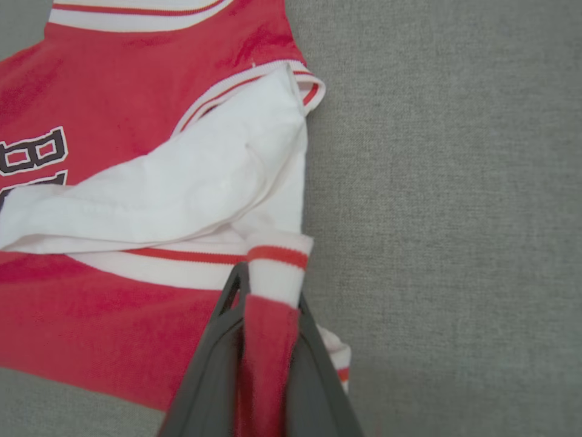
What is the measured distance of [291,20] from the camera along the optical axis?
0.183m

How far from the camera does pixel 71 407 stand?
13.4cm

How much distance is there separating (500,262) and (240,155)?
12.1 centimetres

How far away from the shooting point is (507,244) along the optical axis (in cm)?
13.7

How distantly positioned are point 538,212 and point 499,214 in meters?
0.016

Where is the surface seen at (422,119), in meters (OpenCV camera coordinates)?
(0.063, -0.048, 0.156)

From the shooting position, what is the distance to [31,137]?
0.175 m

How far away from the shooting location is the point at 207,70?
16.4cm

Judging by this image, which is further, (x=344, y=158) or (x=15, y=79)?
(x=15, y=79)

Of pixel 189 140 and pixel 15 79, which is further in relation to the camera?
pixel 15 79

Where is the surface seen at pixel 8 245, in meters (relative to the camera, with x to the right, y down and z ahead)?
(-0.152, 0.014, 0.142)

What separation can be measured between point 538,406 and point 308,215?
122mm

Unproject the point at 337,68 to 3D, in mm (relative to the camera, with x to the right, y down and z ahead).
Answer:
(24, -79, 169)

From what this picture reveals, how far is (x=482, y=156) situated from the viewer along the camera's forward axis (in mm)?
149

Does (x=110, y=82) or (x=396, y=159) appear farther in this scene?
(x=110, y=82)

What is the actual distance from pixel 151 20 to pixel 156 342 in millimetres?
190

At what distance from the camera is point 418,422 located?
12.3 centimetres

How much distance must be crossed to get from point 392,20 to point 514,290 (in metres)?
0.151

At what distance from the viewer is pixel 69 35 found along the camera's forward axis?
189mm

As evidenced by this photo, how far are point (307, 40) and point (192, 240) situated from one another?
0.423 ft

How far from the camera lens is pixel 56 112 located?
0.177 metres
